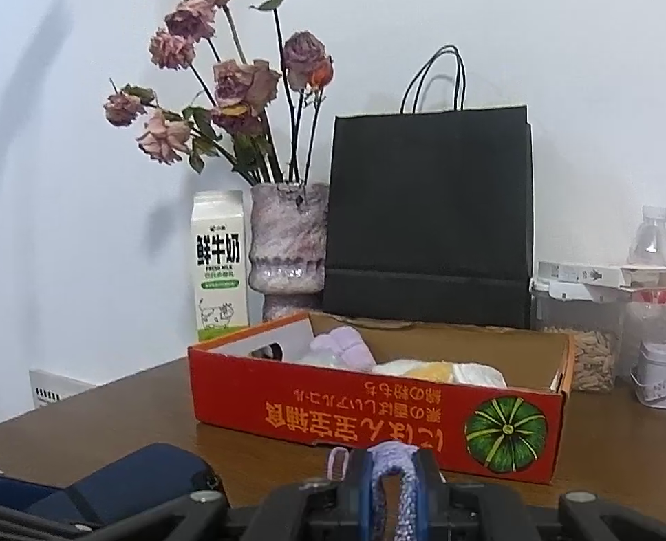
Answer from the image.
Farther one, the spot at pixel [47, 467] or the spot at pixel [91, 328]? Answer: spot at pixel [91, 328]
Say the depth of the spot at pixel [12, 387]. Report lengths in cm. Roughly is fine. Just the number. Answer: 129
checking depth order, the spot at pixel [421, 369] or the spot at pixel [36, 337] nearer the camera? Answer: spot at pixel [421, 369]
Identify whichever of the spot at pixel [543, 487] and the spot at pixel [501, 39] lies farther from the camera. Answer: spot at pixel [501, 39]
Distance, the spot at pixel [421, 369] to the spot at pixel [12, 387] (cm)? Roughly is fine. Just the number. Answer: 138
